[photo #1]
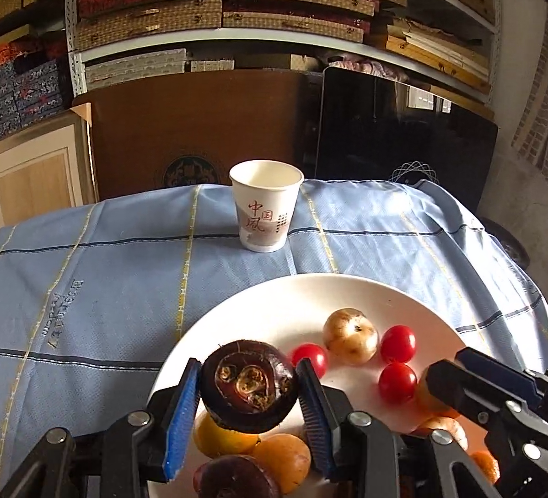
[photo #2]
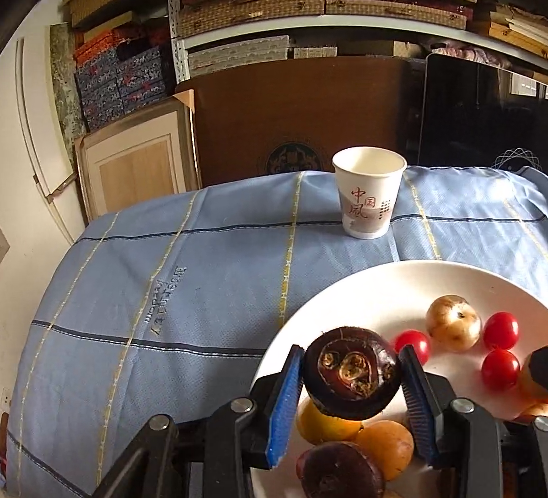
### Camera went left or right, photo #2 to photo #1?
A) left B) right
B

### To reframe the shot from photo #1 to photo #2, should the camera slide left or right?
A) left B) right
A

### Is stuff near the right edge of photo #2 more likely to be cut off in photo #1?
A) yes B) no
B

